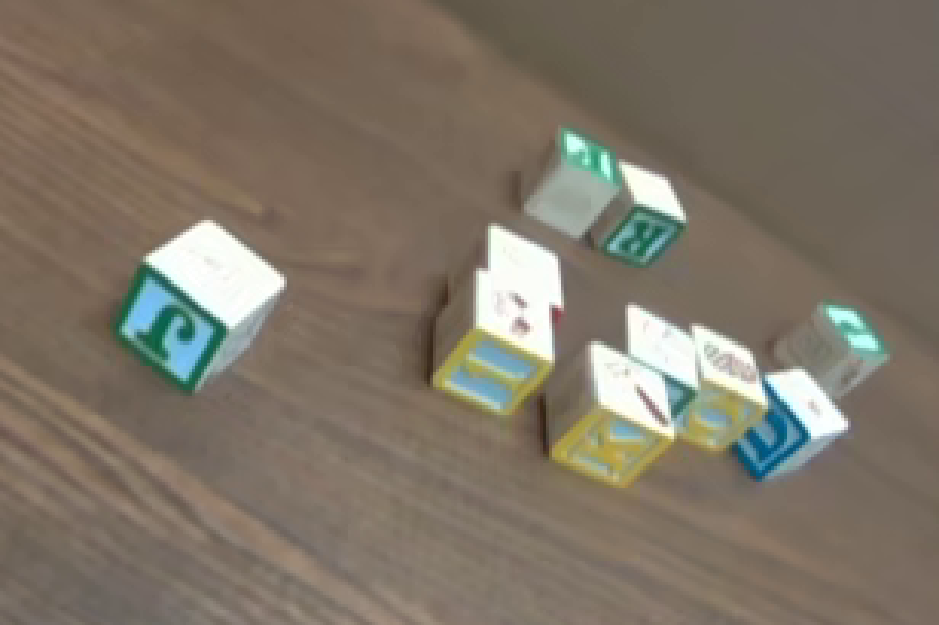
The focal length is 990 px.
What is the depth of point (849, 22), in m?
0.486
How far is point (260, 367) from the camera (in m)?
0.291
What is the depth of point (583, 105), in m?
0.548
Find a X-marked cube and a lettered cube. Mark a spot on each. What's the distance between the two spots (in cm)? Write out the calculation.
X-marked cube: at (608, 413), depth ≈ 31.0 cm
Lettered cube: at (806, 422), depth ≈ 36.3 cm
Offset in the image plane ≈ 8.7 cm
Depth offset = 36.3 − 31.0 = 5.3 cm
Total distance = √(offset in the image plane² + depth offset²) = √(8.7² + 5.3²) = 10.2 cm
